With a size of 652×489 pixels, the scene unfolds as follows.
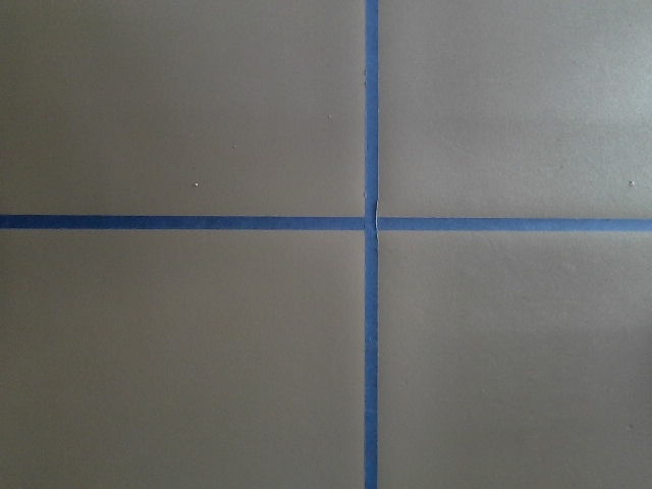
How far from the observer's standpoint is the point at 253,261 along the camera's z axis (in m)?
0.35

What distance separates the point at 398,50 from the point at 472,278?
0.18 metres

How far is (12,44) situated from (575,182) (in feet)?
1.40

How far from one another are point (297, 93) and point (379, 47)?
0.07 metres

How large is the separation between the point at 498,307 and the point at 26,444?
35.8cm

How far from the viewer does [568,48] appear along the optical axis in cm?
37.2

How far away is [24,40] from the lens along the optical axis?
1.111 feet

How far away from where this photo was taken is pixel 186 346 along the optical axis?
1.144 feet

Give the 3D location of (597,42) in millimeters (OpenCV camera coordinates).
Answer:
(212, -165, 374)

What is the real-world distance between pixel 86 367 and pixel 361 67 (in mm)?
296

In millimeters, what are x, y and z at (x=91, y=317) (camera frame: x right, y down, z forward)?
(-167, 45, 343)

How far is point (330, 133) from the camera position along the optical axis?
14.05 inches

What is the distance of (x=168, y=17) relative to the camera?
34.7cm

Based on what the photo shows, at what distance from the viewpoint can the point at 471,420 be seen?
0.37m

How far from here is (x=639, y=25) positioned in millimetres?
376

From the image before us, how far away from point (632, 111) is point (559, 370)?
8.31 inches

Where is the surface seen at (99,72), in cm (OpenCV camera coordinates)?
(-16.2, -13.0, 34.3)

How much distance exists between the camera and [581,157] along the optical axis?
1.224ft
